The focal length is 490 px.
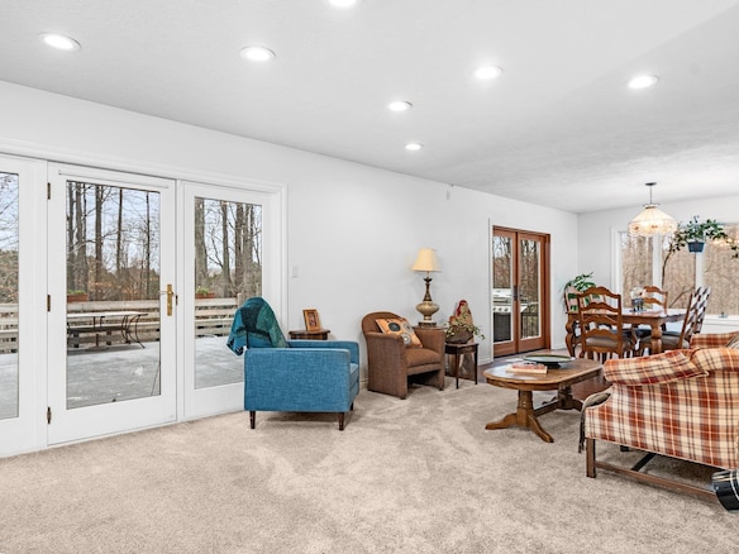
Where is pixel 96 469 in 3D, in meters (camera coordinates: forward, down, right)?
(2.92, 1.13, -1.59)

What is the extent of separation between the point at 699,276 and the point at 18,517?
802cm

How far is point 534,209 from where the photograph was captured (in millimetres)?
7518

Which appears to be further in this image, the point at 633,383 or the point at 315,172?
the point at 315,172

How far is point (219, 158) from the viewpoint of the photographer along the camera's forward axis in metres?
4.11

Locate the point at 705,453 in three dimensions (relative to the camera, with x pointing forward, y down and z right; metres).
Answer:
(2.27, 0.83, 1.58)

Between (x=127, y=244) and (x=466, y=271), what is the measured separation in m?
4.06

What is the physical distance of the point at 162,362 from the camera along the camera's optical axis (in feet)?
12.6

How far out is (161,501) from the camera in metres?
2.48

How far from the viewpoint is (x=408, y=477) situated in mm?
2717

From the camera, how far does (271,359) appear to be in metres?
3.56

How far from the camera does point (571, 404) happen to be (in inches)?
155

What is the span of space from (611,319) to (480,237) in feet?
6.76

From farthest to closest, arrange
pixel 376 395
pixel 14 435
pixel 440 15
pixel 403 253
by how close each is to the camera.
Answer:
pixel 403 253, pixel 376 395, pixel 14 435, pixel 440 15

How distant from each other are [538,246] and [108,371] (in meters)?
6.30

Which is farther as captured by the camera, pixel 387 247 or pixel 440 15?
pixel 387 247

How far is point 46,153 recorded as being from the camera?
3267 millimetres

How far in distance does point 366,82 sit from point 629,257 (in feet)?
20.7

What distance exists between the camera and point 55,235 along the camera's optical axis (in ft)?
11.0

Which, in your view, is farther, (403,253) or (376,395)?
(403,253)

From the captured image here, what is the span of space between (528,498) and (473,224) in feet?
14.8

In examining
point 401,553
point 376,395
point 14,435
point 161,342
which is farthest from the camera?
point 376,395

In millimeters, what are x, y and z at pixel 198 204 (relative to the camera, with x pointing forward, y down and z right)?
(4049, -597, -1401)
